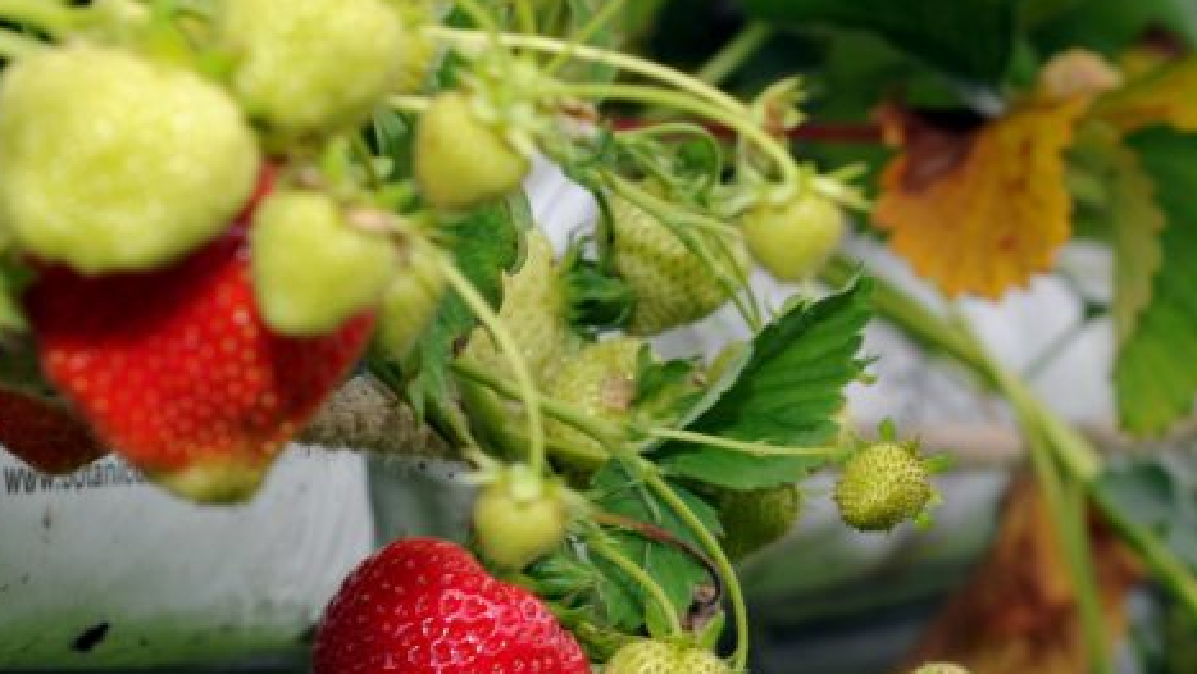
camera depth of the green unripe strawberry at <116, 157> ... 15.1 inches
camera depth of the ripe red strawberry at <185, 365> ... 16.2 inches
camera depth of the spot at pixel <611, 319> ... 21.5 inches
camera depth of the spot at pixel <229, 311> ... 16.3 inches
